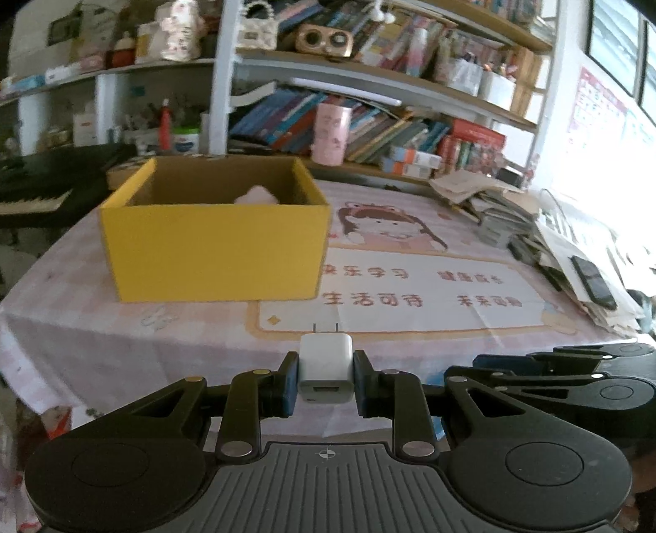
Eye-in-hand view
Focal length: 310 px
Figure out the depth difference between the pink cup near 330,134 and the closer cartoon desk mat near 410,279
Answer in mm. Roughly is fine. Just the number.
306
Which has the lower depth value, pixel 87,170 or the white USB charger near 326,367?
white USB charger near 326,367
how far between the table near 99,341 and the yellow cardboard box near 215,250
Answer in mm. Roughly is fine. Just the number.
172
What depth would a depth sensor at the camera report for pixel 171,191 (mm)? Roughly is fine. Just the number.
447
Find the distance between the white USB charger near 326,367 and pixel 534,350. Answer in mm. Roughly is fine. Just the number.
372
